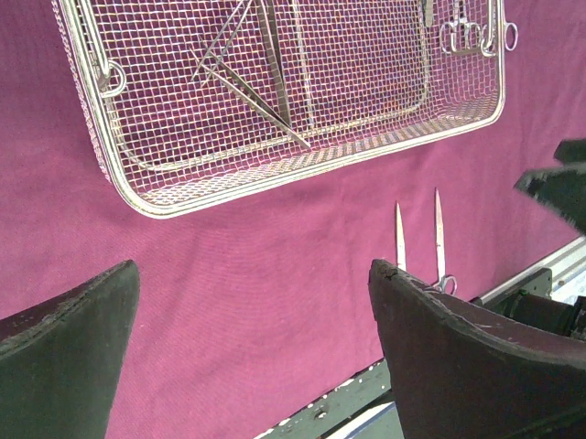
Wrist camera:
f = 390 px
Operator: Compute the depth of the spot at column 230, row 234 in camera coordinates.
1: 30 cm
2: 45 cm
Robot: 1
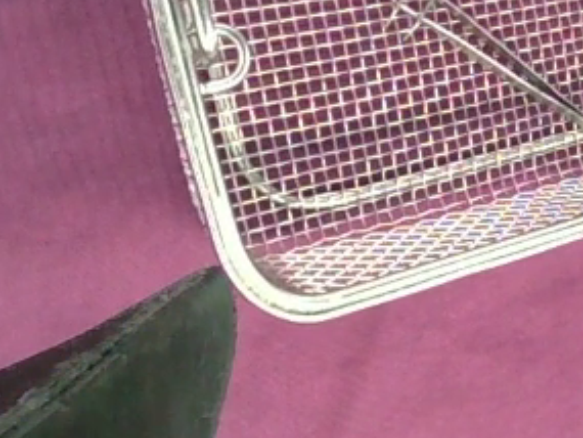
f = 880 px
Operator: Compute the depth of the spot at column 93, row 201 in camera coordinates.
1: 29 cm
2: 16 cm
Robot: 1
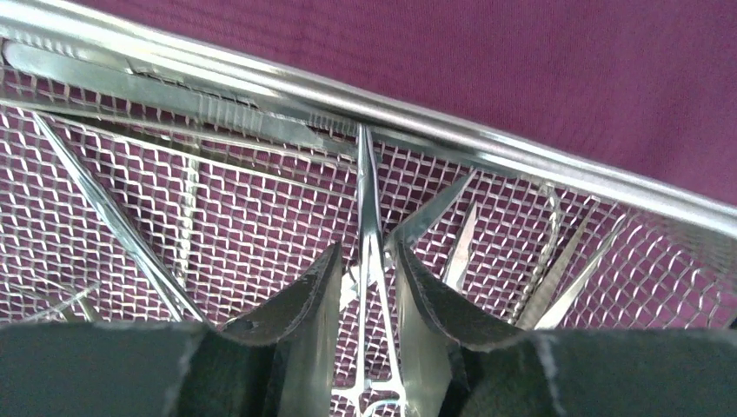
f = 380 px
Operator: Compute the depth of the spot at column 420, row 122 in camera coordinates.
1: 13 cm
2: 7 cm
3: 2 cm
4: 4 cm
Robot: 1
